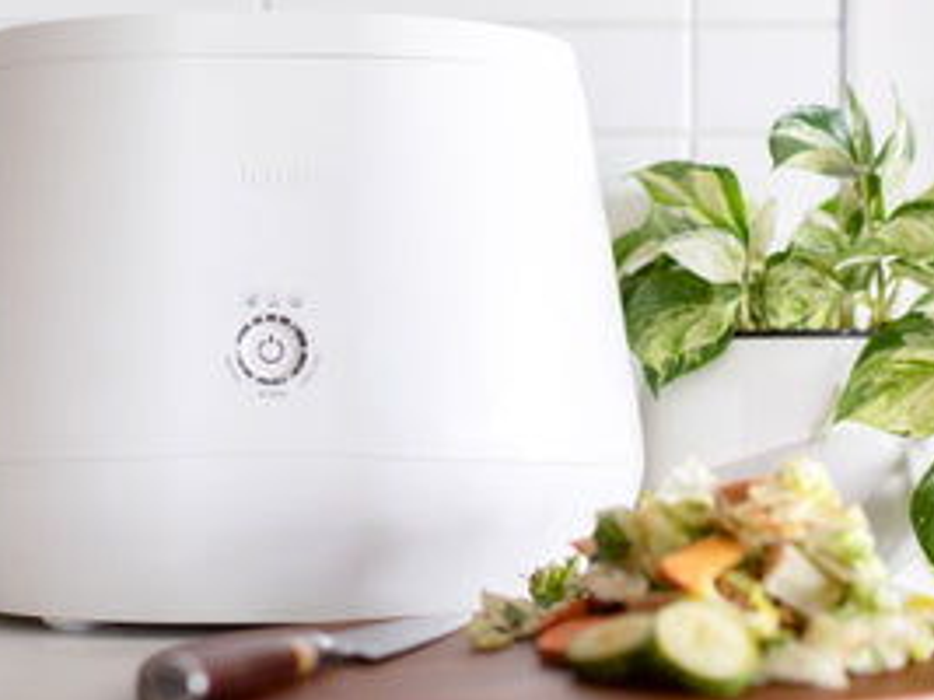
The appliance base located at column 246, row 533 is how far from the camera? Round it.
1.2 meters from the camera.

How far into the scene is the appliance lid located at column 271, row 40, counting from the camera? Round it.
It's 1.2 meters away.

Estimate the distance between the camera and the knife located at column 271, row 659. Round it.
Roughly 1.0 meters.

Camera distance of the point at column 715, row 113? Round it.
Around 1.5 meters.

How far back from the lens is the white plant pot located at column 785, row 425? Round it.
Roughly 1.4 meters from the viewpoint.

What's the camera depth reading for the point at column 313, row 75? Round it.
About 1.2 meters.

